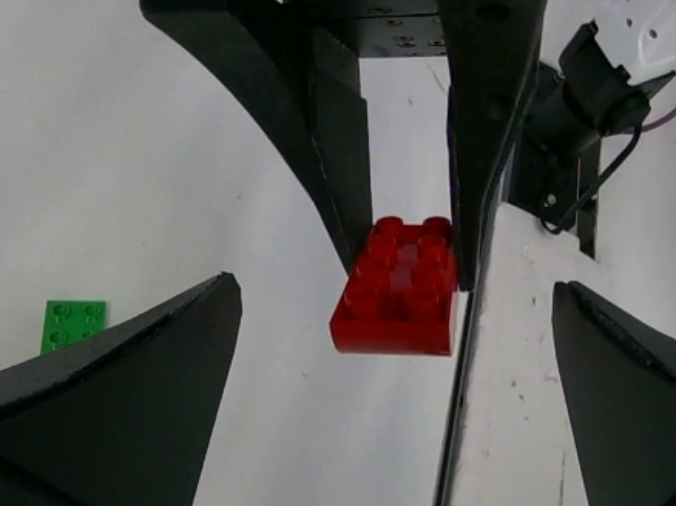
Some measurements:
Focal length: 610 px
Operator: Quick one: tapping the red lego at (397, 307) to move it nearer the green lego at (71, 321). right or left side, as seen in the image?
Robot: right
Operator: To move the green lego at (71, 321) farther from the frame's centre, would a right or left pan of the camera help?
Robot: right
